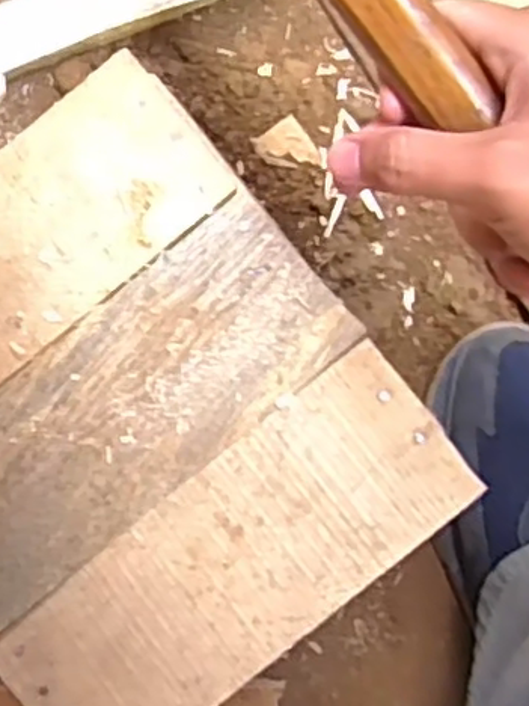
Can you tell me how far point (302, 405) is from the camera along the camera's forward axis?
1.385ft

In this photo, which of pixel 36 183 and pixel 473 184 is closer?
pixel 473 184

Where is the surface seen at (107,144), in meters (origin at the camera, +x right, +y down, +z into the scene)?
(-0.076, -0.101, 0.413)

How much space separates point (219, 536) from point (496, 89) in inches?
9.53

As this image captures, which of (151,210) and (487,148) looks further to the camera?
(151,210)

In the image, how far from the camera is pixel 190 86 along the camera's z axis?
0.498 meters

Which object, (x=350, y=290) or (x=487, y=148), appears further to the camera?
(x=350, y=290)

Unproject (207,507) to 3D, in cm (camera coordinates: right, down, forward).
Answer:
(-2.7, 7.1, 42.7)

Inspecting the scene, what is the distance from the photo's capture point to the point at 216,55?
1.624 feet

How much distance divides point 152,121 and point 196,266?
0.074m

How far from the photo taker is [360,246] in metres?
0.533

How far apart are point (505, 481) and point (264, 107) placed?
0.810 ft

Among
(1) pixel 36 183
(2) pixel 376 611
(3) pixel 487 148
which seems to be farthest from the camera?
(2) pixel 376 611

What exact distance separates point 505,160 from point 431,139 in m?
0.026

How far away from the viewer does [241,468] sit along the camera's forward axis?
0.425 m

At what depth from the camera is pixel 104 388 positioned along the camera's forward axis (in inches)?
16.55

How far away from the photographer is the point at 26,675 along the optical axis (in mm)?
432

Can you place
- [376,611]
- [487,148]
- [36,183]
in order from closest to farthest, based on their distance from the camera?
[487,148] < [36,183] < [376,611]

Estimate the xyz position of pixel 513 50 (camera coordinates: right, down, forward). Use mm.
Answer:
(80, -97, 276)

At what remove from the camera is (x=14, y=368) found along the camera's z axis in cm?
41.9

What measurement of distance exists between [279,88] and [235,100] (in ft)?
0.102

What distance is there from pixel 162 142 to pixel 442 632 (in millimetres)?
317

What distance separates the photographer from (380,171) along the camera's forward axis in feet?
0.934
